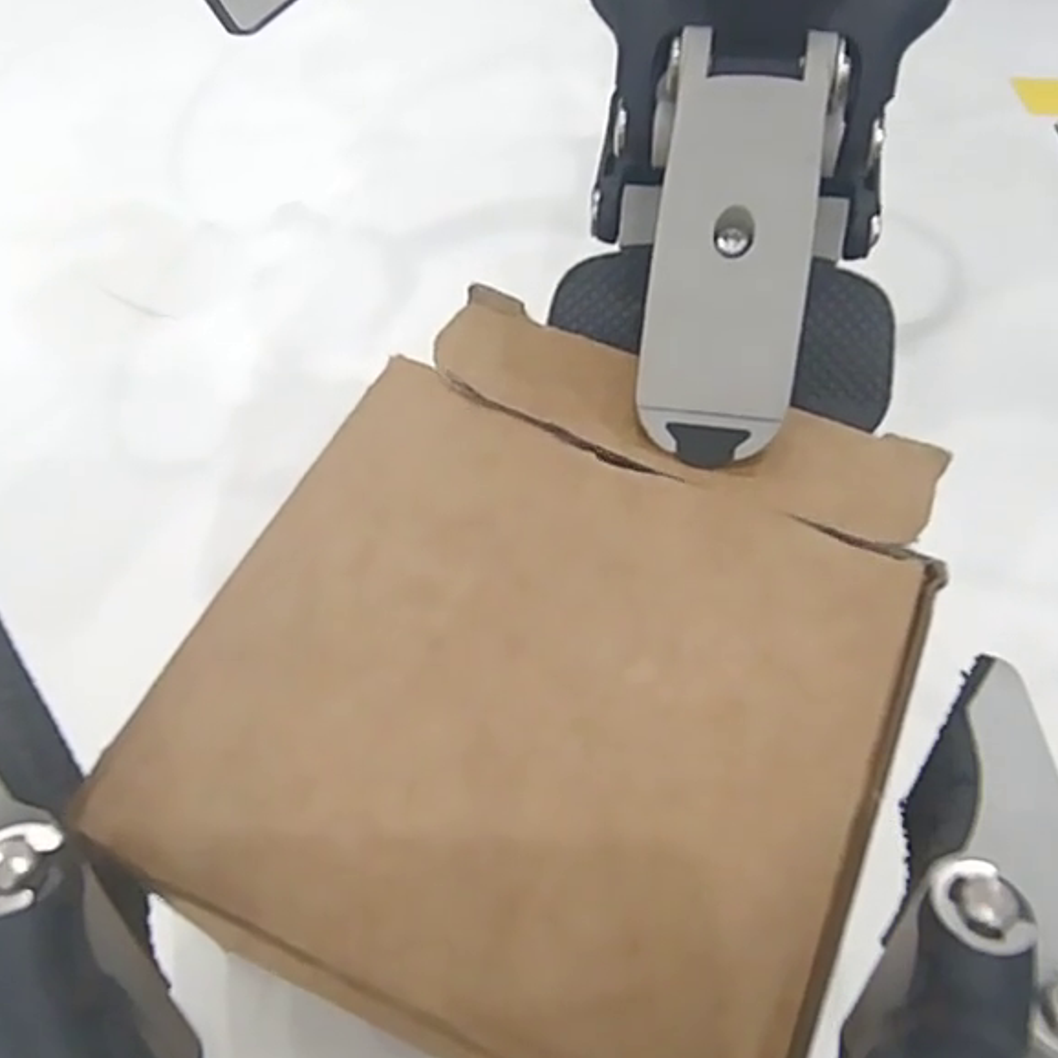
the carton z distance from camera:
4 in
true width of the carton:
3 in
